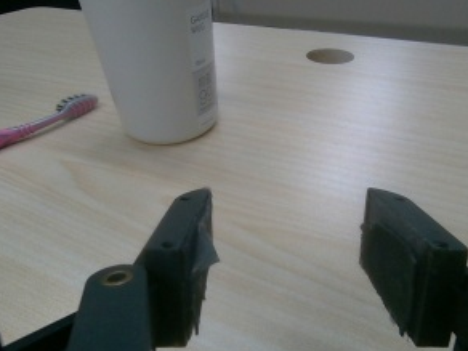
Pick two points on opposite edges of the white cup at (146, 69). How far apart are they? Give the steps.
Physical size ≈ 6.6 cm
Edges: (105, 72), (213, 65)
Apparent size = √((213 - 105)² + (72 - 65)²) = 108 px
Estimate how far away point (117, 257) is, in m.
0.161
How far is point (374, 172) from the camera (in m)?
0.204
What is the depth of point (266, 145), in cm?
23.1
